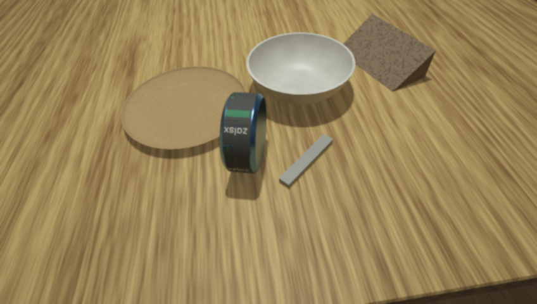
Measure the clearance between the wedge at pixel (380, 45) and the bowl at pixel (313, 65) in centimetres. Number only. 4.9
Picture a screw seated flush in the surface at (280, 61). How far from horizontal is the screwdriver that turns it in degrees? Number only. 46
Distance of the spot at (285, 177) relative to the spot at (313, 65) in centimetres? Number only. 20.8
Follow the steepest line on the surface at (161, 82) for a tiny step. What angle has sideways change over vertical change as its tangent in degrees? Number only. 68
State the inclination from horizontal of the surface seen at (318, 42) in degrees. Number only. 69
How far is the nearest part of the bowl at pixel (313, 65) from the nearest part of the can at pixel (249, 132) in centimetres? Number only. 3.0
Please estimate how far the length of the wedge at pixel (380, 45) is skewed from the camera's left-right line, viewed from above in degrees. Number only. 61
